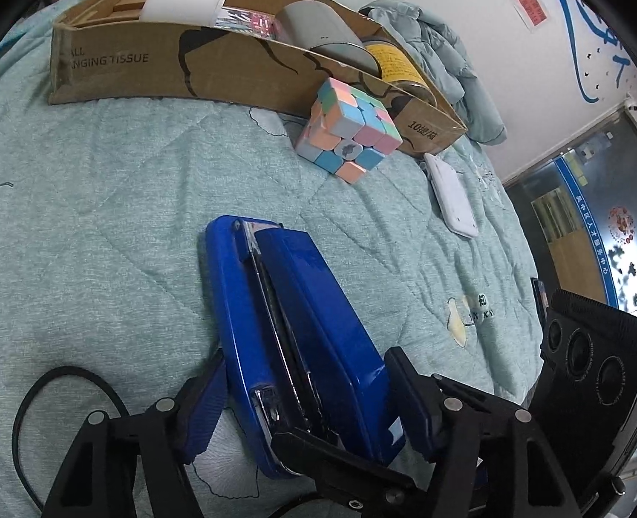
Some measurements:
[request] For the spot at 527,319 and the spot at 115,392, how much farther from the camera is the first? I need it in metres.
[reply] 0.265 metres
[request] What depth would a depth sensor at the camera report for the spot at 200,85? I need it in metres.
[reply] 0.172 metres
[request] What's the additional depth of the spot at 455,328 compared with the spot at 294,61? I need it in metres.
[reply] 0.058 metres
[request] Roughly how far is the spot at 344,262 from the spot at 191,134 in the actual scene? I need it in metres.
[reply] 0.155 metres
